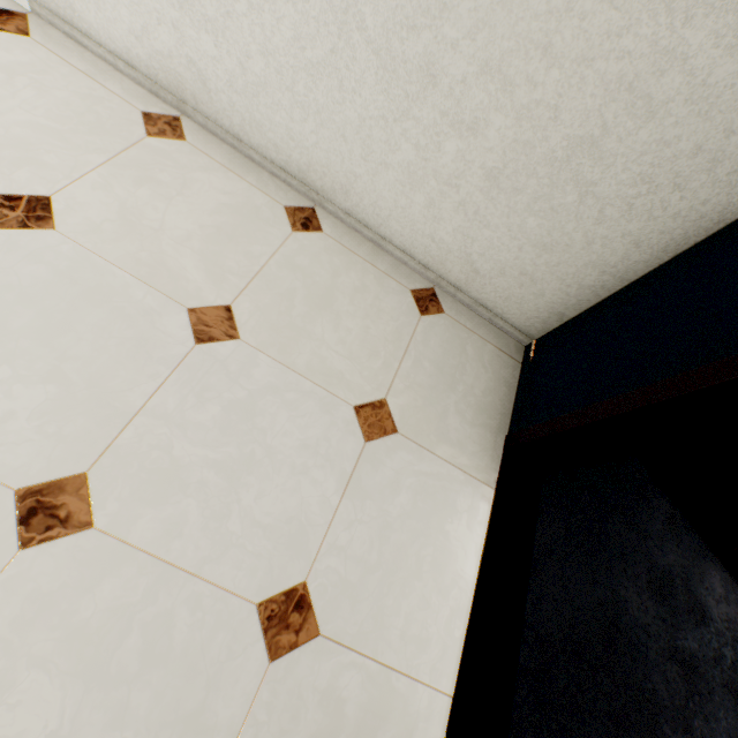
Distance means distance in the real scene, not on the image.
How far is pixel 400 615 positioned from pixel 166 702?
716mm

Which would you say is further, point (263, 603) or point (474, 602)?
point (474, 602)

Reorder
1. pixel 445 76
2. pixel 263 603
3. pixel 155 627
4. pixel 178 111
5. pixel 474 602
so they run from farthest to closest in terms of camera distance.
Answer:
1. pixel 178 111
2. pixel 474 602
3. pixel 445 76
4. pixel 263 603
5. pixel 155 627

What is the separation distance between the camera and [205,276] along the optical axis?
150cm

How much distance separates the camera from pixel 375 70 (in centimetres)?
137

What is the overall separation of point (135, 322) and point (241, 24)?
1207 mm

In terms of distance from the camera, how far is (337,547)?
1291 mm

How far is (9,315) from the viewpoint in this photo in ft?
3.87

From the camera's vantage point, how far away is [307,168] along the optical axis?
1.78 meters

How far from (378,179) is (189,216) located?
2.78 ft

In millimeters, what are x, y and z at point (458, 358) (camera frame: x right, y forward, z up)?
(454, 1876, 56)

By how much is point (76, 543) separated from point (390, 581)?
3.19ft

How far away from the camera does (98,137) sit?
156 cm

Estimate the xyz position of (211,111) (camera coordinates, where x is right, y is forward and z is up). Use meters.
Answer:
(-0.74, 1.74, 1.21)

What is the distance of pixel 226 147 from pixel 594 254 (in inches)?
70.6

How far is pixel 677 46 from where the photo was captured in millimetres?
1046

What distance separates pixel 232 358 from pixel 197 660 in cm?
94

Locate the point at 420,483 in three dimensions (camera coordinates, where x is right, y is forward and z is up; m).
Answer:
(0.21, 1.51, -0.47)

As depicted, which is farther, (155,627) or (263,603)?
(263,603)

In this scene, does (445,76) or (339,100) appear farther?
(339,100)

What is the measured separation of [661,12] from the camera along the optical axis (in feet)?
3.31

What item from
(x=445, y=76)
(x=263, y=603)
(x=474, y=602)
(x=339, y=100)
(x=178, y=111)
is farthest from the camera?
(x=178, y=111)

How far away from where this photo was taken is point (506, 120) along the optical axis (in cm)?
133
